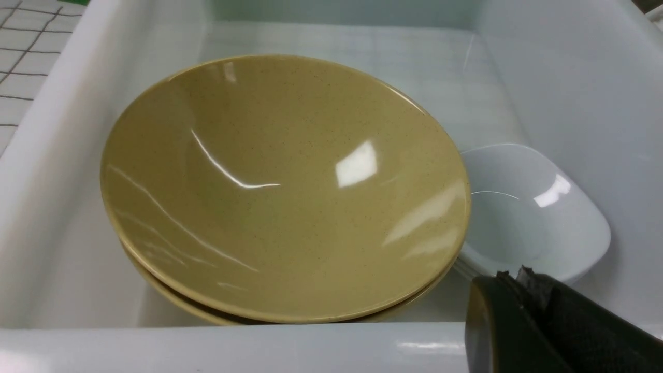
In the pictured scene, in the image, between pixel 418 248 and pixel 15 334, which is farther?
pixel 418 248

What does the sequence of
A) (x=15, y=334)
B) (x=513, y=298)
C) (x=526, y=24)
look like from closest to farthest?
(x=513, y=298), (x=15, y=334), (x=526, y=24)

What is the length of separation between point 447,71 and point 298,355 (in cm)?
45.0

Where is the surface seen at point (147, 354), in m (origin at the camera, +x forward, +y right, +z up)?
(0.162, -0.064, -0.056)

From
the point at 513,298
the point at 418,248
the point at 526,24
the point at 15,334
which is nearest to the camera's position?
the point at 513,298

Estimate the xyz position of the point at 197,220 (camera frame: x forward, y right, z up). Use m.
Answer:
(0.313, -0.091, -0.019)

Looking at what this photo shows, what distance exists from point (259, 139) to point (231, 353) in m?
0.219

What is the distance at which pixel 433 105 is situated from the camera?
499 millimetres

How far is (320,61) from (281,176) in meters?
0.093

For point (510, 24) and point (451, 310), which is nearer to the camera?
point (451, 310)

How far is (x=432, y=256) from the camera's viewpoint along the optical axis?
0.262m

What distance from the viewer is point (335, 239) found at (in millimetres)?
335

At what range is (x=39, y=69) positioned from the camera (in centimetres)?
48.6

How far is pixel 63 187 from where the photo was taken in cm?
24.2

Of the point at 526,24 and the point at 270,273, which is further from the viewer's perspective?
the point at 526,24

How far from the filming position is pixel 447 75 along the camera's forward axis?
1.765ft

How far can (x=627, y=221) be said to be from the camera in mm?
339

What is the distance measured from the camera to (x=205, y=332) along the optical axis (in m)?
0.168

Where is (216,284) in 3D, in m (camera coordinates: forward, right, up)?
(0.272, -0.068, -0.053)

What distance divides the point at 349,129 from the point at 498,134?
0.623 ft

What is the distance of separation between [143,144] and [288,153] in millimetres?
113

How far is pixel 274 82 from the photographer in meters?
0.353

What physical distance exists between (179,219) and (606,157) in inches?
12.54
